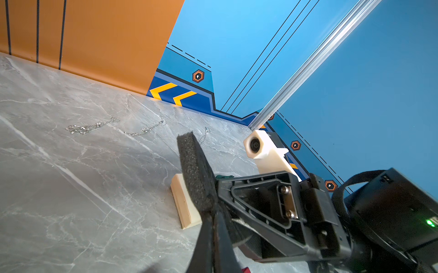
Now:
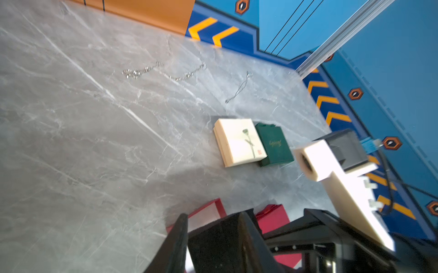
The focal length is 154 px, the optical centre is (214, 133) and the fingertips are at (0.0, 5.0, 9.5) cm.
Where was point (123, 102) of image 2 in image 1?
[59, 161]
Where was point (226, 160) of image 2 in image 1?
[183, 220]
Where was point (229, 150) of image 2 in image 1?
[186, 208]
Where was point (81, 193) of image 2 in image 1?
out of view
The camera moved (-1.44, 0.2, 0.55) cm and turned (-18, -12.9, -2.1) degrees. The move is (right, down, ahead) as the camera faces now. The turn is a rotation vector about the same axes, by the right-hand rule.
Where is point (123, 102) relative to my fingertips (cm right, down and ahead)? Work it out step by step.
Same point in image 1: (59, 161)
Lens distortion: small
Corrected for the turn = (59, 161) rotated by (18, 12.9, 2.1) degrees = (117, 107)
Disparity in x = 117 - 123 = -6 px, too small to triangulate
Depth by eye: about 26.8 cm
Right of the camera: about -15.9 cm
Down from the camera: about -5.1 cm
Offset = (right, down, depth) - fingertips = (-15.9, -5.1, 26.8) - (0.0, 5.0, 9.5) = (-15.9, -10.1, 17.3) cm
Would closing now pinch that exact spot? no
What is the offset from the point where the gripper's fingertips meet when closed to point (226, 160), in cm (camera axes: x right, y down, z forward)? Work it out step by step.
Same point in image 1: (183, 220)
Lens distortion: small
Corrected for the turn = (183, 220) rotated by (18, 12.9, 2.1) degrees = (218, 163)
Disparity in x = 218 - 226 = -8 px, too small to triangulate
Depth by eye: about 29.4 cm
Right of the camera: about 2.3 cm
Down from the camera: about 4.8 cm
Offset = (right, down, depth) - fingertips = (2.3, 4.8, 29.4) - (0.0, 5.0, 9.5) = (2.3, -0.2, 19.9) cm
Would closing now pinch that exact spot? no
